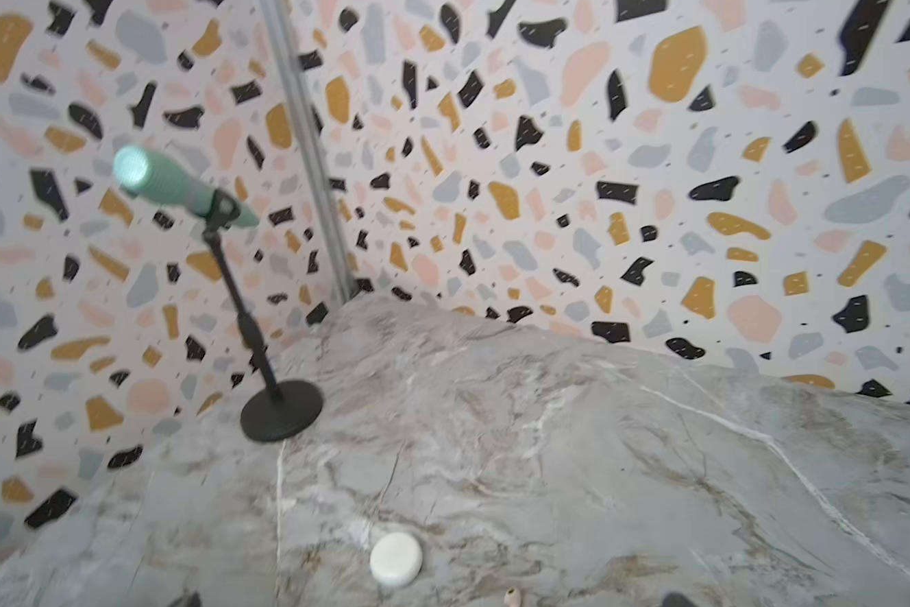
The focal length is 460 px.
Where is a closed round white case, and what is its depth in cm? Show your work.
Pixel: (395, 557)
Opposite edges: (369, 560), (423, 560)
Size in pixels = 423 - 369 = 54 px
Actual size ≈ 5.0 cm
Depth = focal length * actual size / size in pixels = 460 * 5.0 / 54 = 42.6 cm
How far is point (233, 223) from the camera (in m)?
0.564
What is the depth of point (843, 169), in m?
0.463
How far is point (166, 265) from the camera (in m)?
0.688
